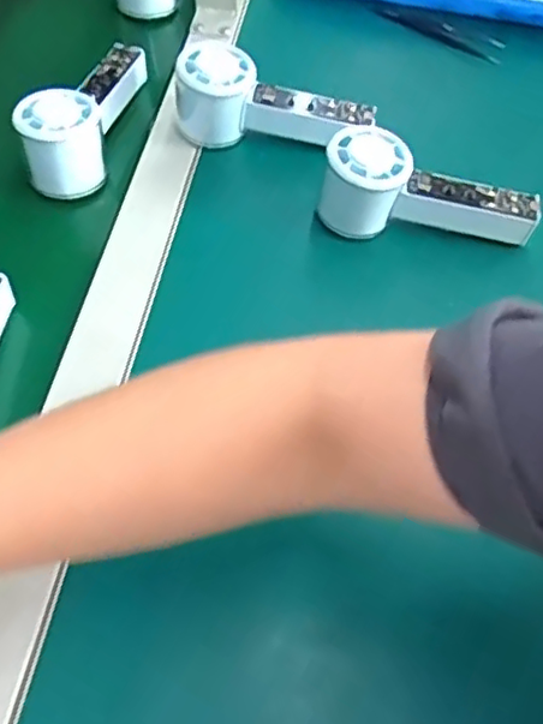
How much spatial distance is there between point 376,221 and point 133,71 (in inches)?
9.59

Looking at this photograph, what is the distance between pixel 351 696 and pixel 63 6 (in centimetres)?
65.0

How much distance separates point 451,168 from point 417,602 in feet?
1.56

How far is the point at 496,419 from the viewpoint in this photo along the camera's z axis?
0.24 m

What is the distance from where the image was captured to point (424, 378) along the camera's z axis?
0.26 m

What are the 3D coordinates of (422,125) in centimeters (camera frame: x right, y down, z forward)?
(14.6, -23.0, 68.8)

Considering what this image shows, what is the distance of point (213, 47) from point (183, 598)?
380 mm

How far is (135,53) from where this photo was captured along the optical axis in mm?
579

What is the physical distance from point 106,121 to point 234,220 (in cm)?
13.7

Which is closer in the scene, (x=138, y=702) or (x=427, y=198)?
(x=138, y=702)

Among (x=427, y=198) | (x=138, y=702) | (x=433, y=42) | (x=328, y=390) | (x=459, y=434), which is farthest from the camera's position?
(x=433, y=42)

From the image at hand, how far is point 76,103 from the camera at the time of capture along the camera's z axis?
50.1cm

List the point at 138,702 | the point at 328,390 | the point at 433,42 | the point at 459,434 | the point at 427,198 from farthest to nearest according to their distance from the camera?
the point at 433,42, the point at 427,198, the point at 138,702, the point at 328,390, the point at 459,434

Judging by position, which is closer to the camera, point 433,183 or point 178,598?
point 178,598

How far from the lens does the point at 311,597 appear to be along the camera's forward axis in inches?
14.83

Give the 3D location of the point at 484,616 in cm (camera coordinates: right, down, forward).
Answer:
(10.5, 12.4, 36.1)

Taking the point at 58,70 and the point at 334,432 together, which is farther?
the point at 58,70

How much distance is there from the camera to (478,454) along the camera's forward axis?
244mm

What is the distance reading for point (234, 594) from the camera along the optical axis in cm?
37.8

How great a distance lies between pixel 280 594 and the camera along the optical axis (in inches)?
14.90

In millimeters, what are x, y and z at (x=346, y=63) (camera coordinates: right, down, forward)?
(72, -286, 676)

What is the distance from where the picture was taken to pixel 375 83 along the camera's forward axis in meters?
0.68

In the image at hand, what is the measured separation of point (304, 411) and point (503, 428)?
78mm
